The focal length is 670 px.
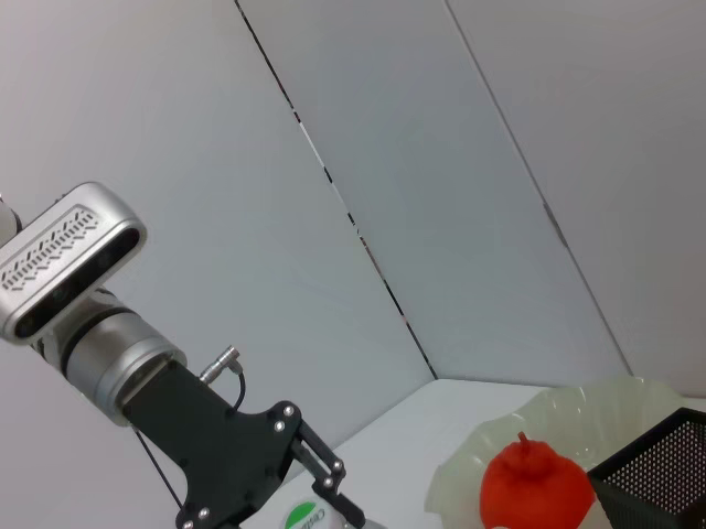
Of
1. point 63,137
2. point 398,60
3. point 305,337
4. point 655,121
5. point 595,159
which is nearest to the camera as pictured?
point 655,121

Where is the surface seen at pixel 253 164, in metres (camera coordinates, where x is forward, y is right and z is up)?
(0.949, -0.153, 0.144)

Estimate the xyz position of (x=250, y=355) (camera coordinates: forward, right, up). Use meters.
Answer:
(0.927, -0.152, -0.125)

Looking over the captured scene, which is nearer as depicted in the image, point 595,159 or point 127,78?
point 595,159

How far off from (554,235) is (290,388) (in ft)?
1.505

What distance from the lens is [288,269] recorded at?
3.146 feet

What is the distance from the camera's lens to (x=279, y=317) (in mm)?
948

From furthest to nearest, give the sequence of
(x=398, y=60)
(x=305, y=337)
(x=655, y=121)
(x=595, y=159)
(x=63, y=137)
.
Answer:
(x=305, y=337)
(x=63, y=137)
(x=398, y=60)
(x=595, y=159)
(x=655, y=121)

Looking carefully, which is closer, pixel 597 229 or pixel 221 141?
pixel 597 229

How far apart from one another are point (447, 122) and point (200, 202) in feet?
1.244

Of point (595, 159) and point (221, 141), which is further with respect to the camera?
point (221, 141)

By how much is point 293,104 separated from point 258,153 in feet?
0.309

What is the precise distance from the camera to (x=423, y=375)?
40.59 inches

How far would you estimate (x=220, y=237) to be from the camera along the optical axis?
3.025 feet

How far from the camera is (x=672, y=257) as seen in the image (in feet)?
1.800

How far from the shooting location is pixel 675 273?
553mm

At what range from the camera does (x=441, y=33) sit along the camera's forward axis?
0.650 metres

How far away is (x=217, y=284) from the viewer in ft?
3.006

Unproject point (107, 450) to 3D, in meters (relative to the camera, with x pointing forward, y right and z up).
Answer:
(0.845, -0.317, -0.231)

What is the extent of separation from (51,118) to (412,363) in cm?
60.2

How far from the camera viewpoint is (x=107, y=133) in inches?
34.36

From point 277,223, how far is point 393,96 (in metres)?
0.280

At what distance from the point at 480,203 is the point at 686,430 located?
38.9 cm
